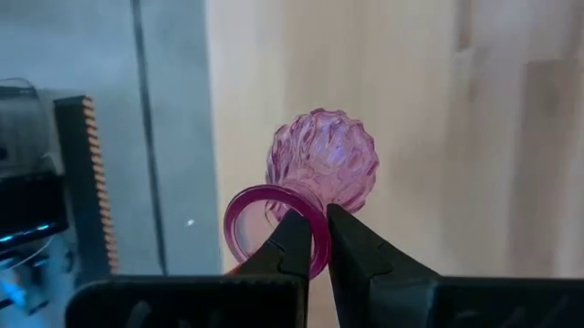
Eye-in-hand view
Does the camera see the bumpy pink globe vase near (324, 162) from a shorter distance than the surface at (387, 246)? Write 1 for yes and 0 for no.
0
